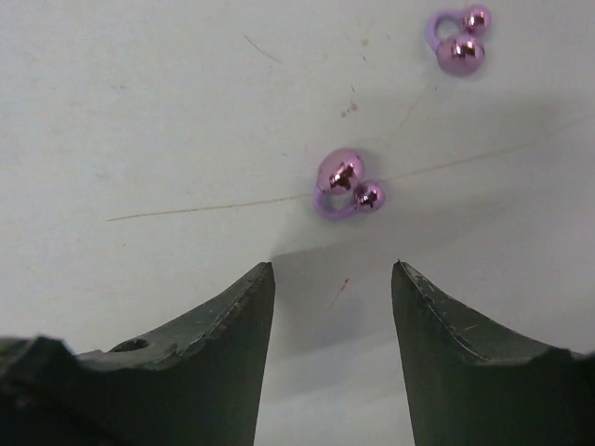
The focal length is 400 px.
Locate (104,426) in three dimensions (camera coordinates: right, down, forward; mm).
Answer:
(-22, 24, 48)

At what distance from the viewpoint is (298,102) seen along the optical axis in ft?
0.481

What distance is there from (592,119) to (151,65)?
0.213m

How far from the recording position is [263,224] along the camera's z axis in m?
0.150

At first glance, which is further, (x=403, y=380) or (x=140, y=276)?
(x=403, y=380)

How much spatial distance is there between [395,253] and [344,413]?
7.4 cm

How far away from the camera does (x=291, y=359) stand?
6.38 inches

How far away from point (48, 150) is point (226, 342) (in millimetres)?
85

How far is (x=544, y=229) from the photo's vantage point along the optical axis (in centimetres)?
19.8

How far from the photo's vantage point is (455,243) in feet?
0.591

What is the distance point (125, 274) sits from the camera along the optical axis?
13.8 cm

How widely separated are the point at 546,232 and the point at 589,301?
0.062m

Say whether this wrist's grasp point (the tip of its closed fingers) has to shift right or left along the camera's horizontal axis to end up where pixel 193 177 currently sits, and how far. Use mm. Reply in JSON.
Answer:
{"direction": "left", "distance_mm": 48}

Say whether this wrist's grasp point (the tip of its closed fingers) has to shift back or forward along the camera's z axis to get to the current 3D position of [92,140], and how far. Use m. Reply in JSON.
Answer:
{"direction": "back", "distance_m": 0.020}

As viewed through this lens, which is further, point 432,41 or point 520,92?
point 520,92

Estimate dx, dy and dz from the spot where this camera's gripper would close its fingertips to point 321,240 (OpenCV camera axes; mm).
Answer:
(-3, -11, 9)

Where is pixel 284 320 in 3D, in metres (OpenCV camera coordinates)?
(-0.005, 0.038, 0.158)

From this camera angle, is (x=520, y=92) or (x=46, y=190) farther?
(x=520, y=92)

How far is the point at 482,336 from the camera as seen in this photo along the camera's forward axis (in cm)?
7.6

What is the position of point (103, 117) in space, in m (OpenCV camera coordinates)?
(-0.059, -0.033, 0.129)

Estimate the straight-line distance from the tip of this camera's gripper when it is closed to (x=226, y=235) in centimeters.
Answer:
4.1

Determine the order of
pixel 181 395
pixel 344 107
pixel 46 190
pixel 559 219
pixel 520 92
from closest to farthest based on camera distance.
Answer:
pixel 181 395
pixel 46 190
pixel 344 107
pixel 520 92
pixel 559 219

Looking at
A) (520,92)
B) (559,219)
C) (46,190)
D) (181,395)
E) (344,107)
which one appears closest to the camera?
(181,395)

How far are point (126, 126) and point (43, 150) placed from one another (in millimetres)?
24

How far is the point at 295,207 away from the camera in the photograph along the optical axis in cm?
15.3

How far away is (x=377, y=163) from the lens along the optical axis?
0.161 m

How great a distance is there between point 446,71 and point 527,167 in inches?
2.68
